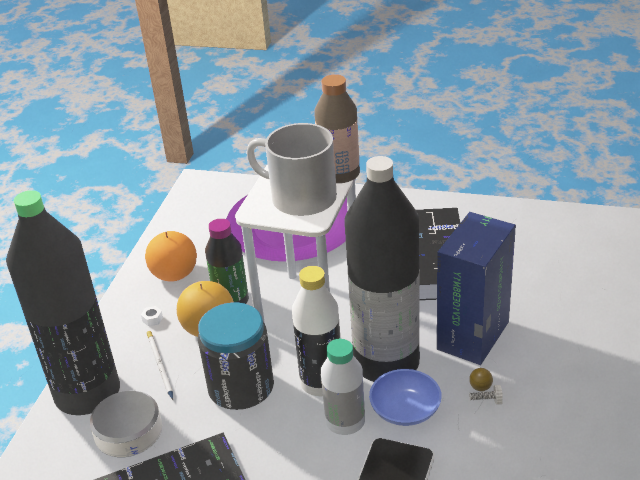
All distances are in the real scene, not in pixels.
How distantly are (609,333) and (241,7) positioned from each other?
96.34 inches

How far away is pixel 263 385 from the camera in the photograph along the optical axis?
121.3 cm

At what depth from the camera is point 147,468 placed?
3.762 feet

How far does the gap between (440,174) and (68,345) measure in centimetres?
180.9

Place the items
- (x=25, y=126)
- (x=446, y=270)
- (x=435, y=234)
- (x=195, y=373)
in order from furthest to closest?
(x=25, y=126), (x=435, y=234), (x=195, y=373), (x=446, y=270)

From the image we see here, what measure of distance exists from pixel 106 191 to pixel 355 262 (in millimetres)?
1861

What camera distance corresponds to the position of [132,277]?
4.758 feet

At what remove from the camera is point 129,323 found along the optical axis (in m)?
1.369

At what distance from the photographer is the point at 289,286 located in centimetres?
140.9

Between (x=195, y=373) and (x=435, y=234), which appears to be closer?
(x=195, y=373)

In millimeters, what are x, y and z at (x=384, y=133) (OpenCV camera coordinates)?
(202, -334, 3017)

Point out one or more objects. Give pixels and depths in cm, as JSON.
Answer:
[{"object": "bottle", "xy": [340, 126], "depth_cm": 119.3}, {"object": "bolt", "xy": [489, 395], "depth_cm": 119.6}]

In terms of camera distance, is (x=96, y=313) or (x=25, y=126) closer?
(x=96, y=313)

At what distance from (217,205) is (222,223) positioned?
273 millimetres

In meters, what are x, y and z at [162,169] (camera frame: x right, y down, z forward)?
(-0.481, -0.215, 2.939)

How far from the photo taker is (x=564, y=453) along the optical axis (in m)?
1.135

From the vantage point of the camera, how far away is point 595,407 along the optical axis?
1188 millimetres

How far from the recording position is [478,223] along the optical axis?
4.007ft
